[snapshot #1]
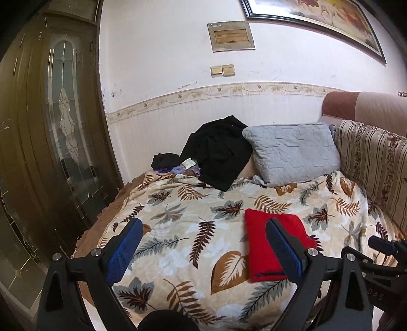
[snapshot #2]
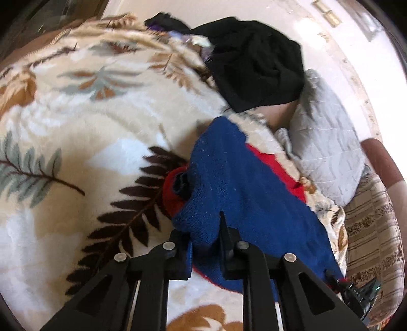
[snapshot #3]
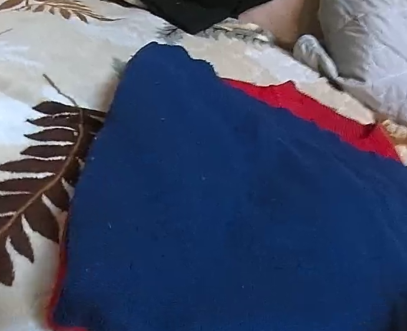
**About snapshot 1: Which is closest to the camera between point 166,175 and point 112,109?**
point 166,175

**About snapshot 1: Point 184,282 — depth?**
34.5 cm

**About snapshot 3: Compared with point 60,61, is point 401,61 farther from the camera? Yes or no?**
yes

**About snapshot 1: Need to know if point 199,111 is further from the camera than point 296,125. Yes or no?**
yes

